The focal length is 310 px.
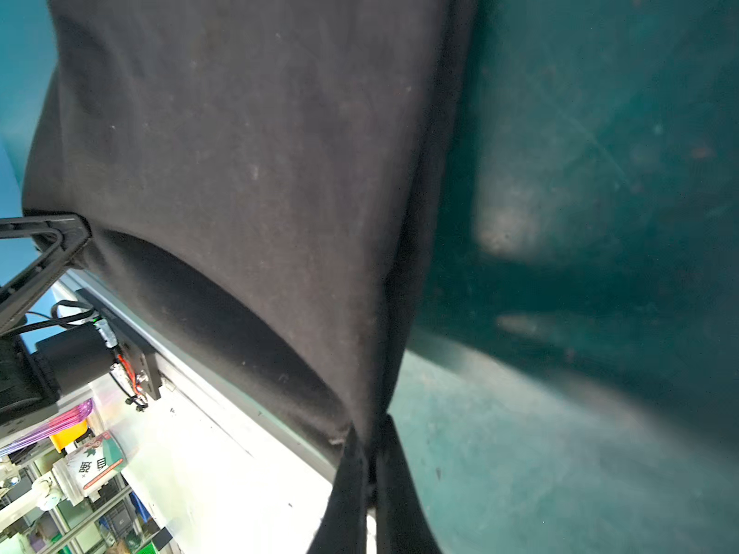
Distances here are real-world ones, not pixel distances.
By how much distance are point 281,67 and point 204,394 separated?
0.888 feet

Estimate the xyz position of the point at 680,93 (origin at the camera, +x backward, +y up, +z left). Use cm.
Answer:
(-6.7, 3.8, -6.8)

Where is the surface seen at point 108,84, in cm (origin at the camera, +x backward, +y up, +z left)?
(-13.1, 7.9, 11.5)

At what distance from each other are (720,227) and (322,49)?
101 millimetres

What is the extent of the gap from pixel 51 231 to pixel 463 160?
0.687ft

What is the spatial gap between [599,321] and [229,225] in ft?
0.395

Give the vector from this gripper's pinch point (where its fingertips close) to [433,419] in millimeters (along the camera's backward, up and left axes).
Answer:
(-39, -11, -29)

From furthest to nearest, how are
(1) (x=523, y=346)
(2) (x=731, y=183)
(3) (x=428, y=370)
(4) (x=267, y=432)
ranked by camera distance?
(4) (x=267, y=432) → (3) (x=428, y=370) → (1) (x=523, y=346) → (2) (x=731, y=183)

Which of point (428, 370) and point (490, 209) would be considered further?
point (428, 370)

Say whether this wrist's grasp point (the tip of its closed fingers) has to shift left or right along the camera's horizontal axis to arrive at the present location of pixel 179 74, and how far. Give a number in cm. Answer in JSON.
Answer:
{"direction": "left", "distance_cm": 6.4}

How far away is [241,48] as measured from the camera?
3.42 inches

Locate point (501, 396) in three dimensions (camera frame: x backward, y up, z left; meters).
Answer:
(-0.115, -0.040, -0.048)

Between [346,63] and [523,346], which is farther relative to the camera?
[523,346]

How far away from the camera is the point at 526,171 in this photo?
0.087m

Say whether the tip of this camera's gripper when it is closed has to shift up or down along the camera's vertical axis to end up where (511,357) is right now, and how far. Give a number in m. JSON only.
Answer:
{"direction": "up", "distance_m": 0.020}

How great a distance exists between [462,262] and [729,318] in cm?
6.4

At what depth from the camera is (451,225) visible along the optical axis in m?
0.102

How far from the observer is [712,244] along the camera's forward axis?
0.238 feet

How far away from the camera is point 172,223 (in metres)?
0.130

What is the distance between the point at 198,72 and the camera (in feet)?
0.326

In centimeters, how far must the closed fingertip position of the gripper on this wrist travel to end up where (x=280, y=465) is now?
17.3

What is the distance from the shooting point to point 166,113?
114 mm

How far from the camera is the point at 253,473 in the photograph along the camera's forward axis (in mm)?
266

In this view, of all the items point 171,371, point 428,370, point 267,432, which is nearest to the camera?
point 428,370

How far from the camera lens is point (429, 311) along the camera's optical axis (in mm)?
118

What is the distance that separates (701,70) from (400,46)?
0.065 metres
